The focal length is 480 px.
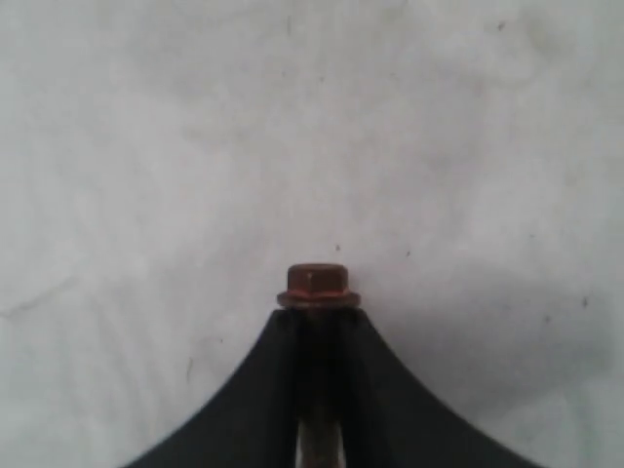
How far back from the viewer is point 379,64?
7.20 inches

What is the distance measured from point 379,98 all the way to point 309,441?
0.396 feet

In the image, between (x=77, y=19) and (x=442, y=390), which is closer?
(x=442, y=390)

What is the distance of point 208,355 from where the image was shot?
0.523 ft

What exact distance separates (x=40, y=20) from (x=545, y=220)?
0.199m

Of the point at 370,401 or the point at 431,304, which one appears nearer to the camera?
the point at 370,401

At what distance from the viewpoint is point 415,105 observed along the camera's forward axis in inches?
7.10

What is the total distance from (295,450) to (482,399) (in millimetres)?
84

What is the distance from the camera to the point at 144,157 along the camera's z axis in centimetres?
17.2

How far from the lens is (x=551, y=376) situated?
162 mm

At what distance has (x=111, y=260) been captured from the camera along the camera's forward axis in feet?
0.540

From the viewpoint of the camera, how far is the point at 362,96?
18.0 cm

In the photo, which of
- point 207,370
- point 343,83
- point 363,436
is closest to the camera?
point 363,436

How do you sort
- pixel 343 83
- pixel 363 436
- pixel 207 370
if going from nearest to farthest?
1. pixel 363 436
2. pixel 207 370
3. pixel 343 83

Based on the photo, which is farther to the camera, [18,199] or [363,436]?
[18,199]

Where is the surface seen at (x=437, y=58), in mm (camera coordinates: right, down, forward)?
(47, -59, 184)

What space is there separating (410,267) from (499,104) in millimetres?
71

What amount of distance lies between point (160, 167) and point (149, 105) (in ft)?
0.078

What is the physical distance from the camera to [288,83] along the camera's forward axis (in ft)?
0.590

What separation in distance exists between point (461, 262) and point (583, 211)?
49mm

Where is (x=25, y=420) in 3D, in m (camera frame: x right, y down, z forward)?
(-0.090, 0.065, 0.153)

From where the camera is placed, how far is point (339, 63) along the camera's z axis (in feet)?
0.598

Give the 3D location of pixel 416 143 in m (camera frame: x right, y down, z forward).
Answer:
(0.038, -0.026, 0.177)
